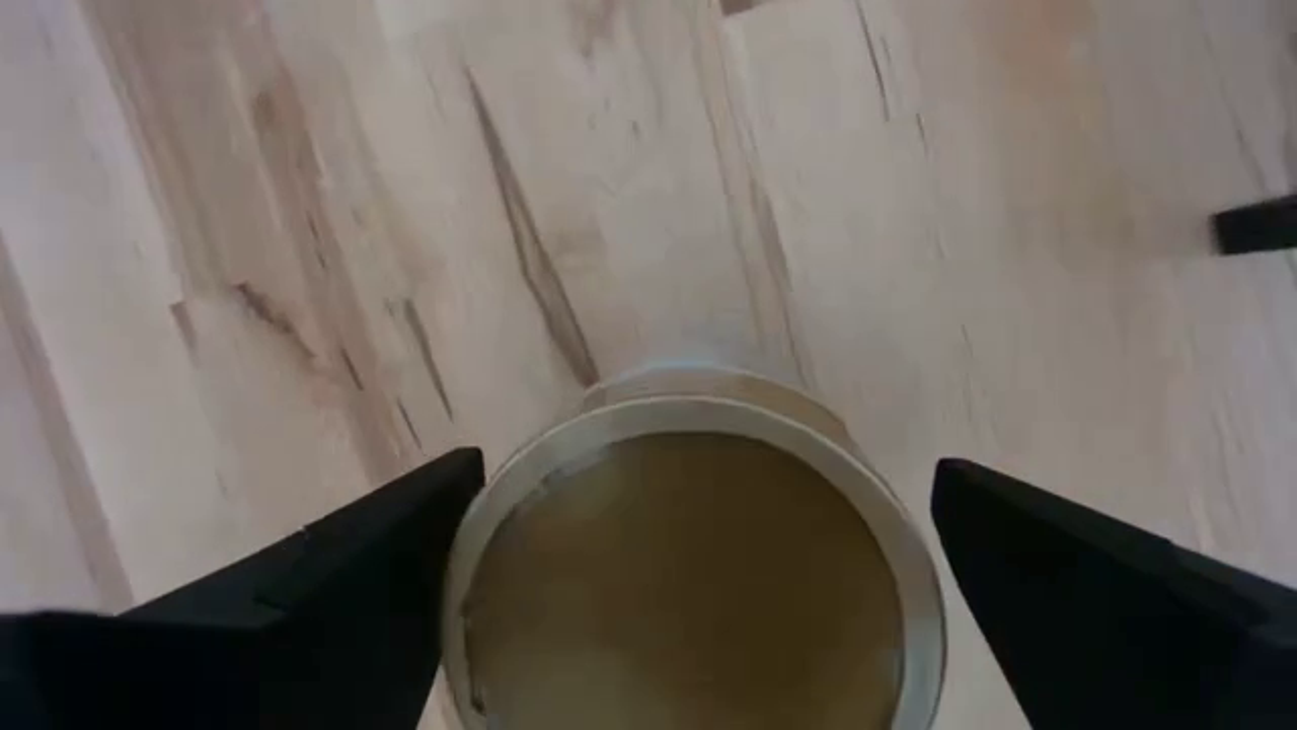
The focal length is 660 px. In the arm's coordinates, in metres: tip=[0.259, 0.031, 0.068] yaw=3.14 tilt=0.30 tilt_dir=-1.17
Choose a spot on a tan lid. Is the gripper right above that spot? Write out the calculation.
Tan lid: at (685, 578)
Spot straight below the gripper: (714, 482)
Gap right in the picture ≈ -0.002 m
Gap up in the picture ≈ -0.002 m
Picture right, in the arm's axes = (cos(yaw), sin(yaw)) = (cos(3.14), sin(3.14)) = (-1.000, 0.002)
Picture up, in the arm's axes = (-sin(yaw), cos(yaw)) = (-0.002, -1.000)
Move = gap right × picture right + gap up × picture up = -0.002 × (-1.000, 0.002) + (-0.002) × (-0.002, -1.000) = (0.002, 0.002) m
Target = tip + move = (0.259, 0.031) + (0.002, 0.002) = (0.261, 0.033) m
Length of the move = √(0.002² + 0.002²) = 0.003 m
Lined up (within 0.02 m)? 0.003 < 0.02, so yes
